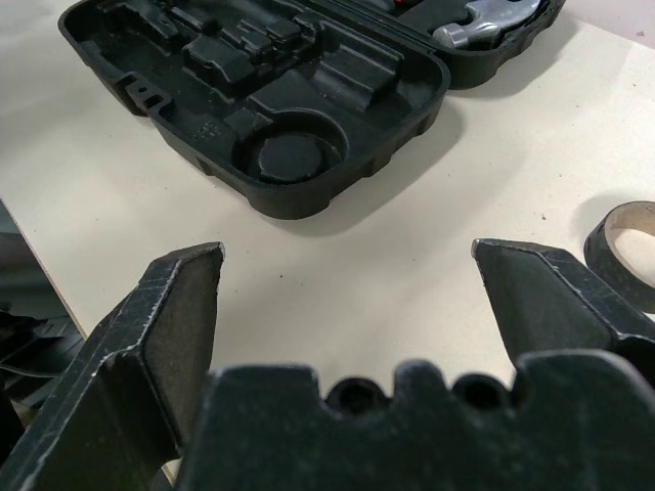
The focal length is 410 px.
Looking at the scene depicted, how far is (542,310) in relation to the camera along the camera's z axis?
75 mm

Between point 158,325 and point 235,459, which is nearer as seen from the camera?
point 235,459

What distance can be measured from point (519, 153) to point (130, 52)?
26.6 centimetres

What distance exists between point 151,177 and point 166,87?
0.073 metres

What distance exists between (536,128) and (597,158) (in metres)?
0.037

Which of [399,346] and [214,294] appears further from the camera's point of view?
[399,346]

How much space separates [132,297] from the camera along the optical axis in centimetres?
6.7

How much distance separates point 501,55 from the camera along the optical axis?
0.251 metres

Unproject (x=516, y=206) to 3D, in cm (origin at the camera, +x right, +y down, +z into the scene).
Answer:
(9.9, -1.9, 20.9)

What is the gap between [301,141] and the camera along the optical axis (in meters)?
0.214

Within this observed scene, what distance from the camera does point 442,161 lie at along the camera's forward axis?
0.746 feet

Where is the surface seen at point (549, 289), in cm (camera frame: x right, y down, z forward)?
(4.0, 0.8, 7.2)

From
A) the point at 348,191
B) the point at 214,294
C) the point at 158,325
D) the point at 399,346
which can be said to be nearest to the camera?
the point at 158,325

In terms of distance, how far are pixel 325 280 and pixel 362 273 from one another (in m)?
0.017

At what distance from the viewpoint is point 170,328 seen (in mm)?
67

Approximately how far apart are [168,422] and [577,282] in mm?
70

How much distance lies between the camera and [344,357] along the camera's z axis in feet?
0.545

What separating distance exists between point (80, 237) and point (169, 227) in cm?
4.5

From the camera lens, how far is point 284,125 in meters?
0.230

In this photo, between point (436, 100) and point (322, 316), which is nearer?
point (322, 316)

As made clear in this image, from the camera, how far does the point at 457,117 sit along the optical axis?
24.7 centimetres

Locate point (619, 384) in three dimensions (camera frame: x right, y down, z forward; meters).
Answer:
(0.035, 0.017, 0.048)

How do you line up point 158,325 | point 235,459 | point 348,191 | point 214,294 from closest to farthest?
point 235,459, point 158,325, point 214,294, point 348,191
